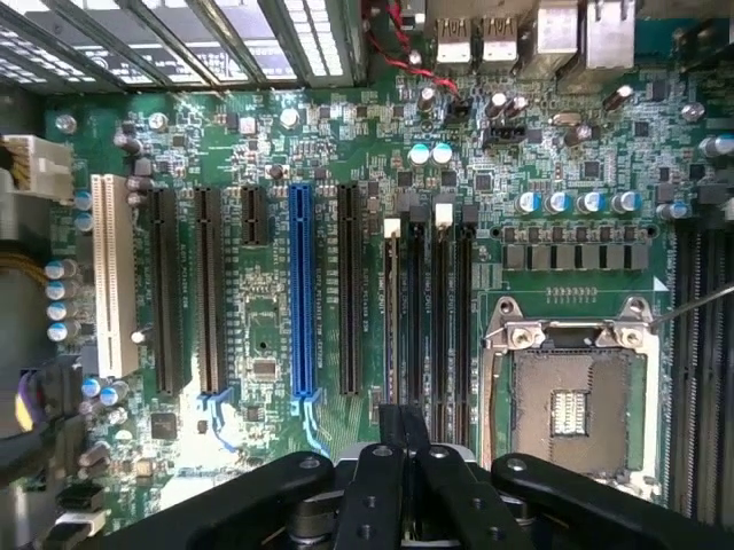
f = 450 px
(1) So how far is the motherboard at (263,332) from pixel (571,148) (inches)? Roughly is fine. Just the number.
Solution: 6
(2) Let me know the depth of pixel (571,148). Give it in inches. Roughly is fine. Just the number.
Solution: 8
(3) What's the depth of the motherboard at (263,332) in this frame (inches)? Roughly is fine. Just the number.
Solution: 8
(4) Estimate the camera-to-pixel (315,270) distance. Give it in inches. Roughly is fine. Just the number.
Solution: 8
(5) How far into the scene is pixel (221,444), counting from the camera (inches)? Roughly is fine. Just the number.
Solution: 8
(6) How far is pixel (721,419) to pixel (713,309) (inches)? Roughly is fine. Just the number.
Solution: 2
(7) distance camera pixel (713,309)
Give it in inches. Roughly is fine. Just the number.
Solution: 8
